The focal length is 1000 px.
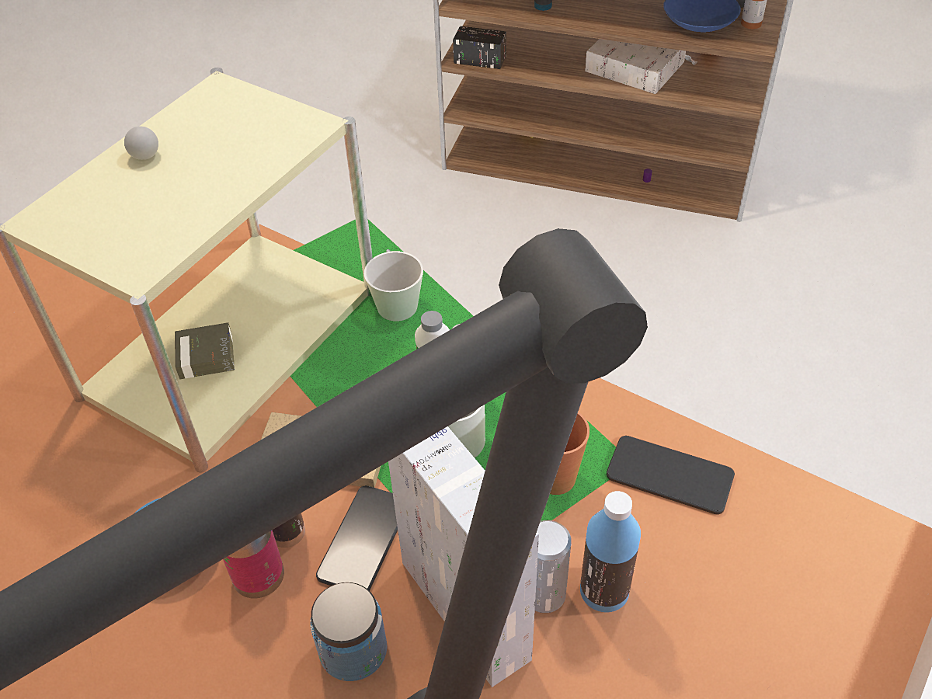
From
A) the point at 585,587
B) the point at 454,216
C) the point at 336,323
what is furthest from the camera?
the point at 454,216

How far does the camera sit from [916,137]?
9.431ft

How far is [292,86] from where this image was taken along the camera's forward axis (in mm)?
3121

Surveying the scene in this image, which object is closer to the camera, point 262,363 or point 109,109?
point 262,363

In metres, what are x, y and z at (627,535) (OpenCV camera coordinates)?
(0.180, 0.207, 1.119)

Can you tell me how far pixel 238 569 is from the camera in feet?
3.939

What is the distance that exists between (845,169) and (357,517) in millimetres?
2023

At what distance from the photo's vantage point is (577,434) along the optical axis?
1317mm

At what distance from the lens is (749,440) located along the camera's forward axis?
217.4cm

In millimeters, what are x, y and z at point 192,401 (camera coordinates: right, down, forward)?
(-394, 75, 1444)

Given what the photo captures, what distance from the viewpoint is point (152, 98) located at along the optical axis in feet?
10.161

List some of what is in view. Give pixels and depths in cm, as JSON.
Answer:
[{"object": "cup", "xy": [394, 278], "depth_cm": 158.5}, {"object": "phone", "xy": [361, 540], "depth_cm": 129.4}]

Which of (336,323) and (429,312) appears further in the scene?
(336,323)

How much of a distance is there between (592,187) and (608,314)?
2196 millimetres

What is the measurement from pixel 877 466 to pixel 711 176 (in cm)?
97.7

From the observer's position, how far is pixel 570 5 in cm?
246.7

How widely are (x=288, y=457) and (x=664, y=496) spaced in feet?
2.742

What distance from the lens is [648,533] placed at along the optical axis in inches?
51.21
